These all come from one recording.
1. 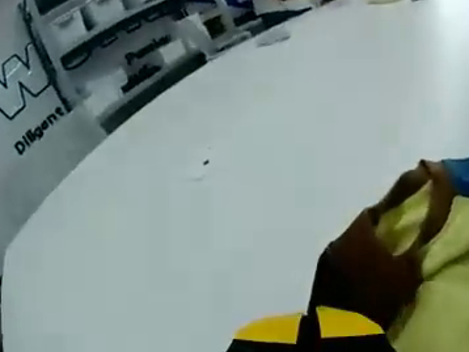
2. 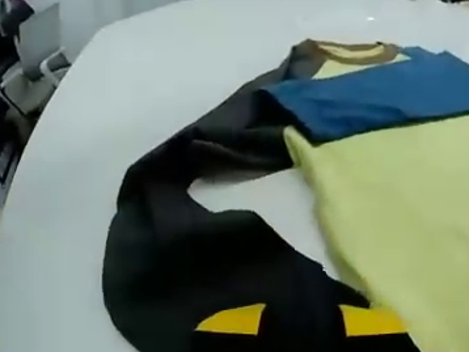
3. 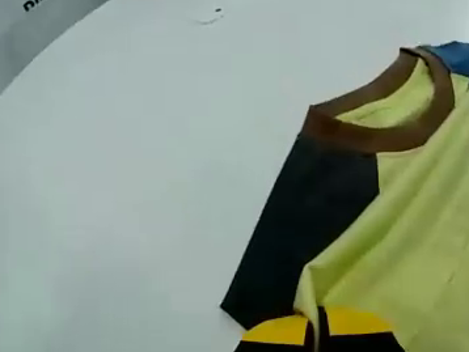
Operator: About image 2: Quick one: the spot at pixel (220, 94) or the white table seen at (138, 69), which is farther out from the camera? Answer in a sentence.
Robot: For the white table seen at (138, 69) versus the spot at pixel (220, 94), the deeper object is the white table seen at (138, 69).
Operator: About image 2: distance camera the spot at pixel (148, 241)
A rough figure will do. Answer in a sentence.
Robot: The camera is separated from the spot at pixel (148, 241) by 6 inches.
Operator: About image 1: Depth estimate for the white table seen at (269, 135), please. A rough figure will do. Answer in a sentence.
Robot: The white table seen at (269, 135) appears at a camera distance of 14 inches.
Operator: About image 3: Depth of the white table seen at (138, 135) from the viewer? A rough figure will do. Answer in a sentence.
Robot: The depth of the white table seen at (138, 135) is 9 inches.
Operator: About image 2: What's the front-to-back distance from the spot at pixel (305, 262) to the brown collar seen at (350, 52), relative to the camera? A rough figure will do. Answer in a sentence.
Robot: From the camera, the brown collar seen at (350, 52) is more distant than the spot at pixel (305, 262) by 7 inches.
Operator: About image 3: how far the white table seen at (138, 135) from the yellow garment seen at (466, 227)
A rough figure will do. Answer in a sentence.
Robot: The real-world distance between the white table seen at (138, 135) and the yellow garment seen at (466, 227) is approximately 9 inches.
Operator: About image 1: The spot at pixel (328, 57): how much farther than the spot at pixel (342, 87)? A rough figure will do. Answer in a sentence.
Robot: The difference in camera distance, the spot at pixel (328, 57) minus the spot at pixel (342, 87), is 5 inches.
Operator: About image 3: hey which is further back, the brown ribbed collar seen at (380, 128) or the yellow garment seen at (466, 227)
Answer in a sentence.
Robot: Seen from the camera, of the brown ribbed collar seen at (380, 128) and the yellow garment seen at (466, 227) the further one is the brown ribbed collar.
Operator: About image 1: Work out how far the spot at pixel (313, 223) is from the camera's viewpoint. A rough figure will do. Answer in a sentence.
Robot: From the lens, the spot at pixel (313, 223) is about 9 inches away.
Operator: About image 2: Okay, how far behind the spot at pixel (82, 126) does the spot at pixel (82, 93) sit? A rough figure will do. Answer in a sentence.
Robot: Behind the spot at pixel (82, 126), at a greater camera distance, sits the spot at pixel (82, 93), by 3 inches.
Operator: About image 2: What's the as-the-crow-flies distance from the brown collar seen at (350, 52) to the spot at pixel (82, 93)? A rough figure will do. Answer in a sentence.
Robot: The real-world distance between the brown collar seen at (350, 52) and the spot at pixel (82, 93) is approximately 15 inches.
